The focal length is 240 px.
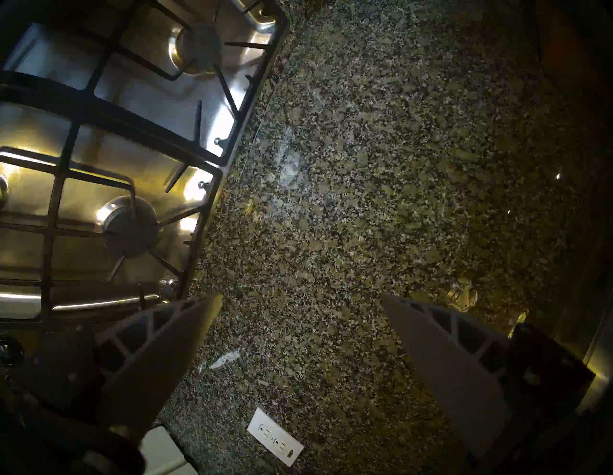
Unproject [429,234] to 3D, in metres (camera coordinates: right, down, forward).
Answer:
(0.170, -0.002, 0.302)

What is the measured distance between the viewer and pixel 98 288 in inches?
12.43

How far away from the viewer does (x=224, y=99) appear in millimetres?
368

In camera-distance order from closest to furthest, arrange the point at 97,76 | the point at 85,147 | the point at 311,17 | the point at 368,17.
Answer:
the point at 97,76
the point at 85,147
the point at 368,17
the point at 311,17

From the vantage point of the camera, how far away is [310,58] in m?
0.422

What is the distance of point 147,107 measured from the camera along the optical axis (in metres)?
0.273

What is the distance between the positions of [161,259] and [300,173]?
28.2 centimetres

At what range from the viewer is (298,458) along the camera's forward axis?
1.175ft

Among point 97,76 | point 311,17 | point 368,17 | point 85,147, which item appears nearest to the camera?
point 97,76

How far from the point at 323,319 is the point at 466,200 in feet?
0.876

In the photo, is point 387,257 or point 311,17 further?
point 311,17

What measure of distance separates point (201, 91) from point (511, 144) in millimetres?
445

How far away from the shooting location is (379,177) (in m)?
0.341

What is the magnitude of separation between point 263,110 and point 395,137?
281 mm

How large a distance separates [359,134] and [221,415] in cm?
62.4

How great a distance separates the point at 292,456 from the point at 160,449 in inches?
16.50

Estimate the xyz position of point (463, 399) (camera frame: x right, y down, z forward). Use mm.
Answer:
(46, 47, 56)

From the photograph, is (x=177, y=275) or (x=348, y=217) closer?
(x=348, y=217)

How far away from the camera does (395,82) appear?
1.111ft

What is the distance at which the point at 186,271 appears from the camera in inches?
17.25

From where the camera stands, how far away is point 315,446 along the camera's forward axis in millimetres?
347

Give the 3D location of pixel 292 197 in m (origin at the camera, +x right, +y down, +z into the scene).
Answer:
(-0.018, -0.069, 0.414)

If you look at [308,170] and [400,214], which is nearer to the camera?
[400,214]
